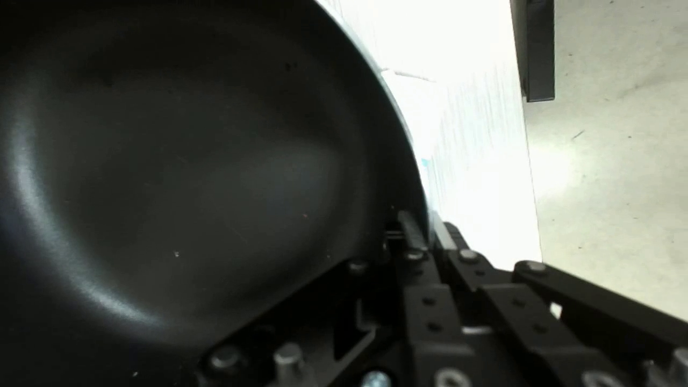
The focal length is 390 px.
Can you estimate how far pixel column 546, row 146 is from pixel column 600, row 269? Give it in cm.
44.0
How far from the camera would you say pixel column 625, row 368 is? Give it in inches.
4.0
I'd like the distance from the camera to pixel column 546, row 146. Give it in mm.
1211
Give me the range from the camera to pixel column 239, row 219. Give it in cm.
21.7
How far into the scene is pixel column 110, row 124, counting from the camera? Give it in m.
0.195
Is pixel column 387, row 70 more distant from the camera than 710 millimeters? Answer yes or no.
No
